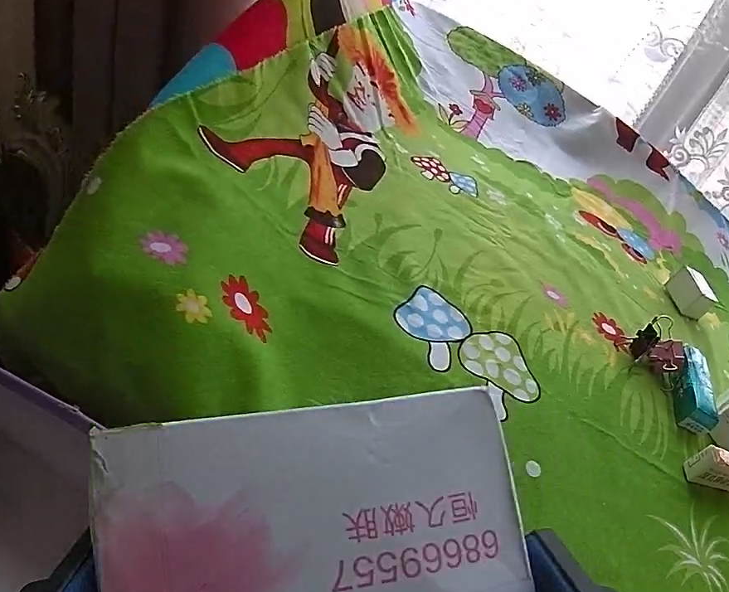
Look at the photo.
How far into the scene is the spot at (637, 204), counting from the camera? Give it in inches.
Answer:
22.7
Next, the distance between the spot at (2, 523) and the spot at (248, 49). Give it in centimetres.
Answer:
34.0
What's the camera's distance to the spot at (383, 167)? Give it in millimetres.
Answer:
409
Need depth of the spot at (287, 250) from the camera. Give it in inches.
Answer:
11.7
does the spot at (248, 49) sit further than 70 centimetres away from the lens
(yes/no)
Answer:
No.
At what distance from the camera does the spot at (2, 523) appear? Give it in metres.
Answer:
0.230
